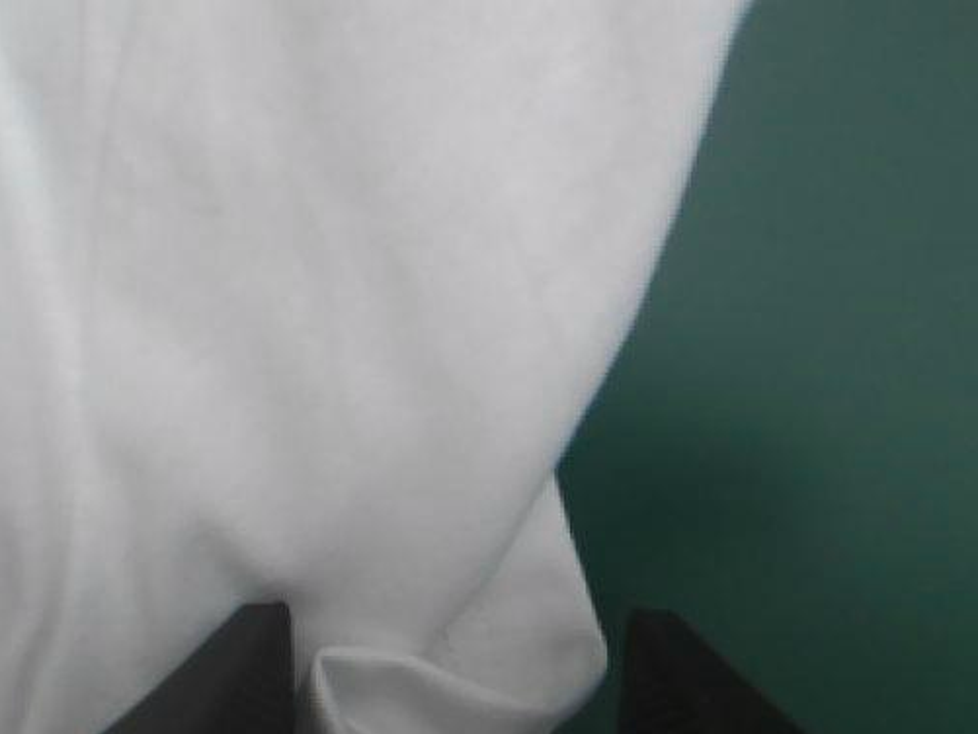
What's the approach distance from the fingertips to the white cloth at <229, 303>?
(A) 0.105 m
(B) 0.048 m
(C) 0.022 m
C
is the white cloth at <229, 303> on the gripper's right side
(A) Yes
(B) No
B
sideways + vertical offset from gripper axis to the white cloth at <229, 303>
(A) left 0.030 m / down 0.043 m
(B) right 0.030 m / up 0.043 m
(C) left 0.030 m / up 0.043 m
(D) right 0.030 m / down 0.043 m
C
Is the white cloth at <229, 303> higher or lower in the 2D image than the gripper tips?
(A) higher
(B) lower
A
